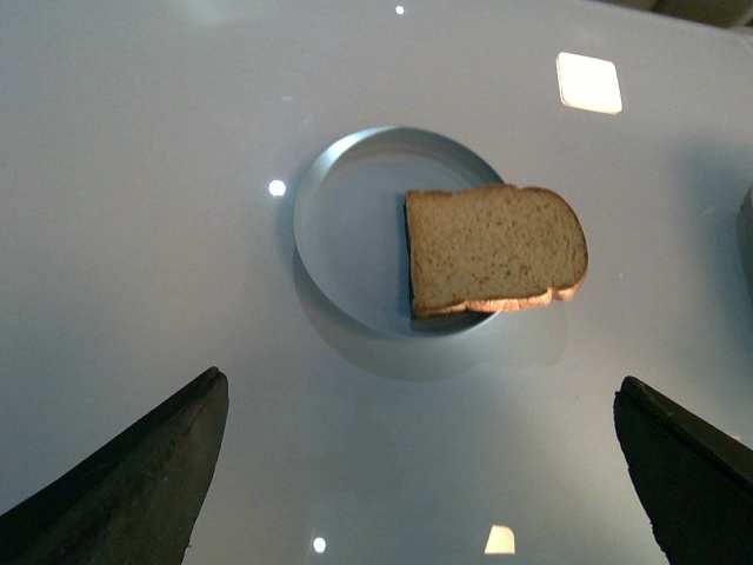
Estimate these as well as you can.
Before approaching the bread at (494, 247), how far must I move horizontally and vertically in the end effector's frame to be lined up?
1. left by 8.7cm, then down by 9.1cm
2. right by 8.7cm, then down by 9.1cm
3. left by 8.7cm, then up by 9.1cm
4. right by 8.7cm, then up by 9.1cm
2.
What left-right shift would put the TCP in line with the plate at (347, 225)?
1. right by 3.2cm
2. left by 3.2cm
2.
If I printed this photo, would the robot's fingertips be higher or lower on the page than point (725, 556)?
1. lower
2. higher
2.
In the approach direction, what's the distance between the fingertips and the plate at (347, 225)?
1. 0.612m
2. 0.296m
2.
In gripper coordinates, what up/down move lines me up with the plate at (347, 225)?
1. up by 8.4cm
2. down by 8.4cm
2.
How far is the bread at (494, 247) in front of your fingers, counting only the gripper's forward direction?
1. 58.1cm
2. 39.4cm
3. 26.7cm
3.
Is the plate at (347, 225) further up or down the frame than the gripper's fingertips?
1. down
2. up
2.
